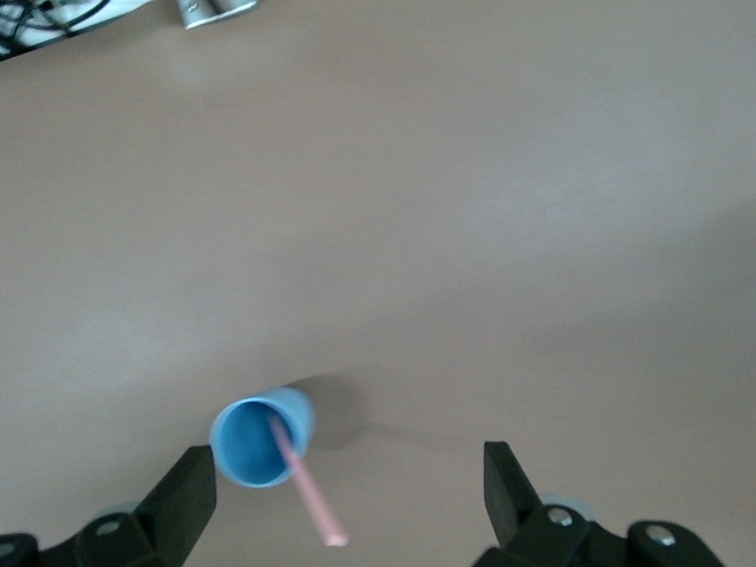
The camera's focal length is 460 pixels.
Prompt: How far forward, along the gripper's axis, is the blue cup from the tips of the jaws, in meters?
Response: 0.260m.

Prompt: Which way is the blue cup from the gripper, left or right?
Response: Left for the blue cup.

